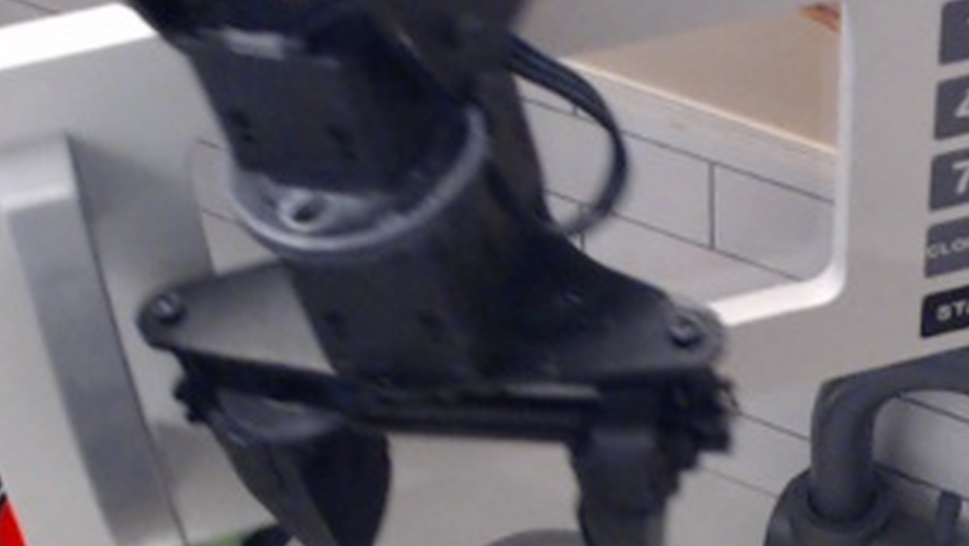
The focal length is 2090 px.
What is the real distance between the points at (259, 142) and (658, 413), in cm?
8.6
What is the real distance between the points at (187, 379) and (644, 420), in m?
0.086
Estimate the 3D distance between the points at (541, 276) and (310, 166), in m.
0.061
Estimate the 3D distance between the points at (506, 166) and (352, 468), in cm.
8.0
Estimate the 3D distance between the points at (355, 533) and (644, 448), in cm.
7.8
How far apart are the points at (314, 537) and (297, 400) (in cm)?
3.5
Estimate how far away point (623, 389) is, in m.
0.352
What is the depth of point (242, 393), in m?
0.367
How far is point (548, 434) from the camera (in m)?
0.364
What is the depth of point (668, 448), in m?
0.361
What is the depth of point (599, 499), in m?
0.360
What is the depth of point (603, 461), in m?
0.351
